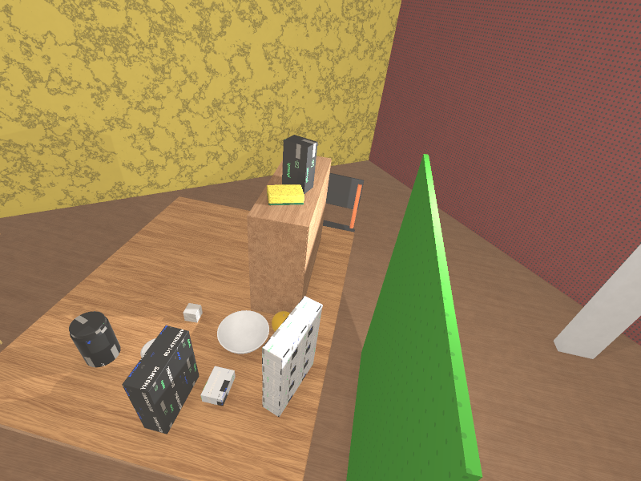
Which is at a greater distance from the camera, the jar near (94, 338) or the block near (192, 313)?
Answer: The block.
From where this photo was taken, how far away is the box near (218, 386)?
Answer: 86.5 cm.
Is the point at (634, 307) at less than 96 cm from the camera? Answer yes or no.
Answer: No.
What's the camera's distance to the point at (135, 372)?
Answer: 69.7 cm.
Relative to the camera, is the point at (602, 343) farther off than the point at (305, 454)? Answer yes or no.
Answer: Yes.
